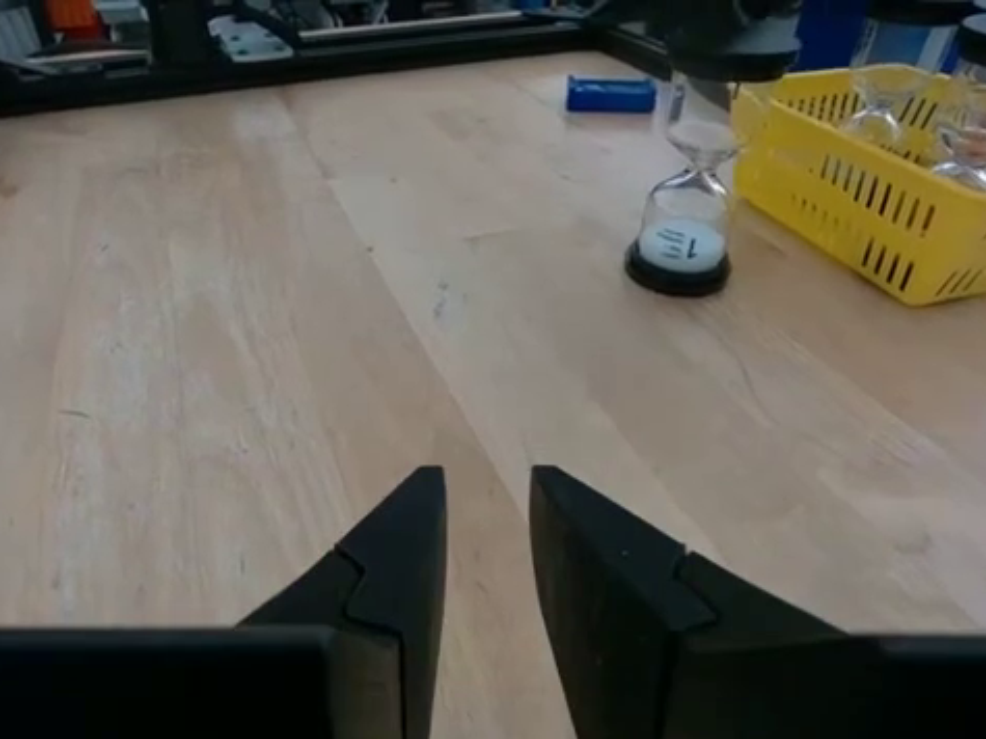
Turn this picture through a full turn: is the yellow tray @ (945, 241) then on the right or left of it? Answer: Right.
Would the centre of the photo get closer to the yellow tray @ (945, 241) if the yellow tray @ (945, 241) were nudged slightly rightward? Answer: No.
